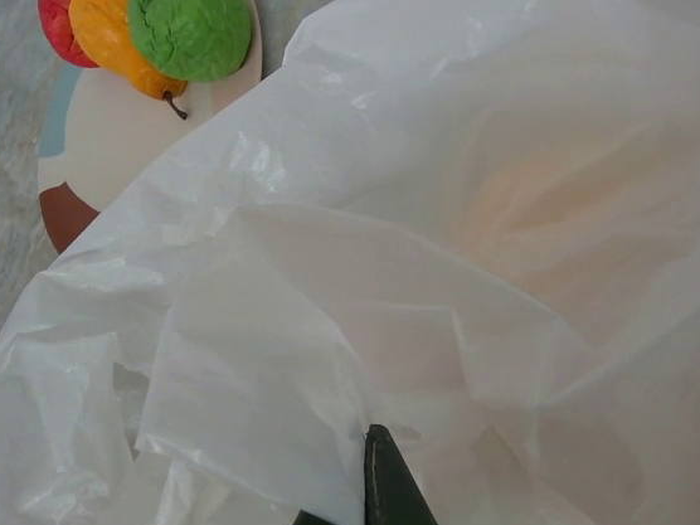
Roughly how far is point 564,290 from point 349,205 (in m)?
0.094

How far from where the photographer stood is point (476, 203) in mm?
215

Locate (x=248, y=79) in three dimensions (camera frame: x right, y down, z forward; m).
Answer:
(-0.063, -0.113, 0.307)

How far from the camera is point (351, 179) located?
0.211 meters

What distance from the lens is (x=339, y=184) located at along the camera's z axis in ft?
0.693

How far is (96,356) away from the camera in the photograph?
7.50 inches

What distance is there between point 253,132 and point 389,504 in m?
0.177

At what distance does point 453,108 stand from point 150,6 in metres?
0.185

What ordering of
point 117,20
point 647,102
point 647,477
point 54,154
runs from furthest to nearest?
point 54,154
point 117,20
point 647,102
point 647,477

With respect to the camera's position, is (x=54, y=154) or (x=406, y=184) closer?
(x=406, y=184)

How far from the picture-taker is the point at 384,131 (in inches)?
8.12

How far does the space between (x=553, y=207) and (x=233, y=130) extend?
13.8 cm

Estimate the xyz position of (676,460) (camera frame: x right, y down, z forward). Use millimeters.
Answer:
(111, 67, 163)

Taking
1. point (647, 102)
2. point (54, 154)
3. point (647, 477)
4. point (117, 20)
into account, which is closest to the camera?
point (647, 477)

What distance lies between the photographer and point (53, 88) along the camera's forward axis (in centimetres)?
45.4

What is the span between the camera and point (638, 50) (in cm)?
19.1

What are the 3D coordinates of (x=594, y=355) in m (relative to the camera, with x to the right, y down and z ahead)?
(0.090, 0.034, 0.179)

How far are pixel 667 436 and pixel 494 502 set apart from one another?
0.211 ft

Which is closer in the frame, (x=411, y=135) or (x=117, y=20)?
(x=411, y=135)

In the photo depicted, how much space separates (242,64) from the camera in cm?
31.0

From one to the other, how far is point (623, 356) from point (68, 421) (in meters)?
0.204

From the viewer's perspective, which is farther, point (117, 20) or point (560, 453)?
point (117, 20)

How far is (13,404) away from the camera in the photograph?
184mm
